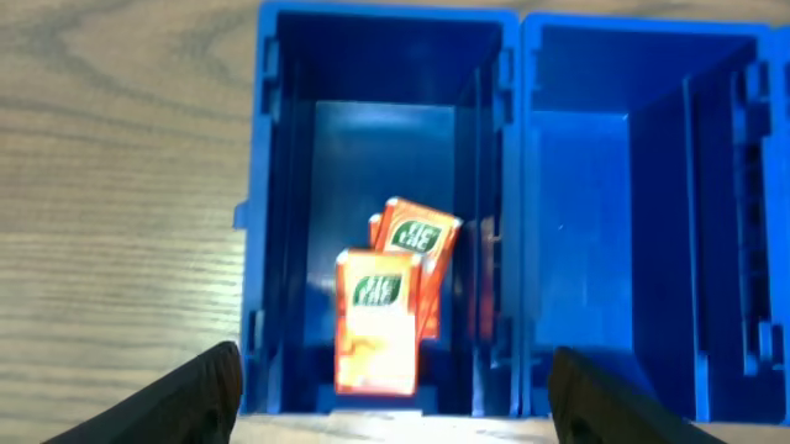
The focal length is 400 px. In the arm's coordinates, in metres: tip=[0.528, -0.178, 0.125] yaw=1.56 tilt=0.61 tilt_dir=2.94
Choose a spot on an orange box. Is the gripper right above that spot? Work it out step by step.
Orange box: at (377, 283)
Going straight down, the gripper lands at: (375, 327)
Error right in the image ≈ 0.001 m
Error up in the image ≈ 0.019 m
Image right, in the arm's axes = (cos(yaw), sin(yaw)) = (cos(1.56), sin(1.56)) = (0.011, 1.000)
Image up, in the arm's axes = (-sin(yaw), cos(yaw)) = (-1.000, 0.011)
Move = error right × image right + error up × image up = 0.001 × (0.011, 1.000) + 0.019 × (-1.000, 0.011) = (-0.019, 0.001) m
Target = tip + move = (0.528, -0.178) + (-0.019, 0.001) = (0.509, -0.177) m
Length of the move = √((-0.019)² + 0.001²) = 0.019 m
Lined up (within 0.02 m)? 0.019 < 0.02, so yes
